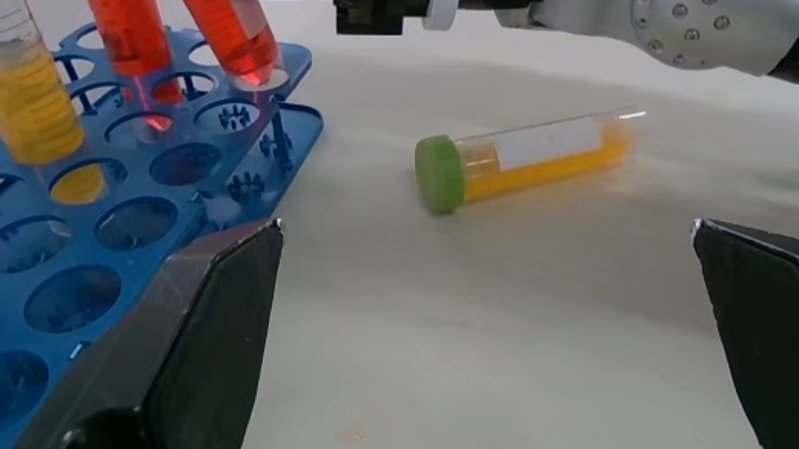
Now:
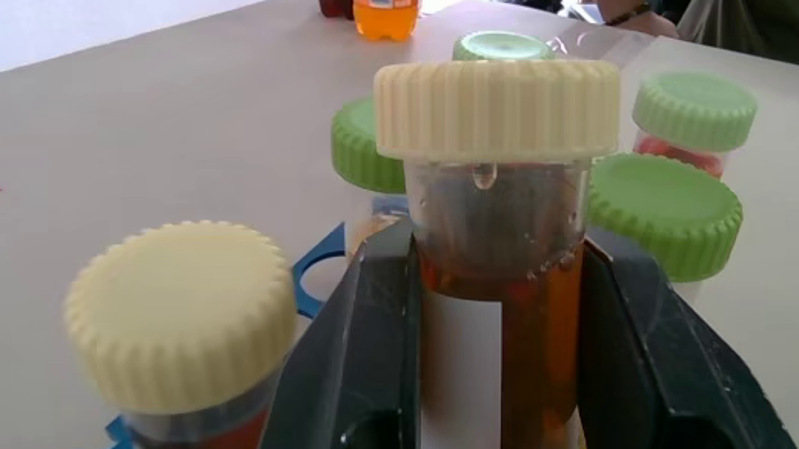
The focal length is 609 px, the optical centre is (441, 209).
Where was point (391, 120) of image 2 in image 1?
moved
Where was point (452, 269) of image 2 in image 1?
moved
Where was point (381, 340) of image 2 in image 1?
on the gripper
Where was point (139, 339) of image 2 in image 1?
out of view
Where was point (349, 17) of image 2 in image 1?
out of view
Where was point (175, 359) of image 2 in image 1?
out of view
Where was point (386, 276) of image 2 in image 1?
on the gripper
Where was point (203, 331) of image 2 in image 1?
out of view
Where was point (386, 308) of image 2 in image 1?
on the gripper
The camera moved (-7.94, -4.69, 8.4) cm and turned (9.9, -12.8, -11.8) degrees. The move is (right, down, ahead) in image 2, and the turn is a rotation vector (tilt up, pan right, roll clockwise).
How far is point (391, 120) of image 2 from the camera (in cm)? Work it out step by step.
In image 1: it moved, so can't triangulate
Estimated depth ≈ 7.4 cm
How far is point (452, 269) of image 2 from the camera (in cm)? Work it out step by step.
In image 1: it moved, so can't triangulate
Estimated depth ≈ 7.7 cm
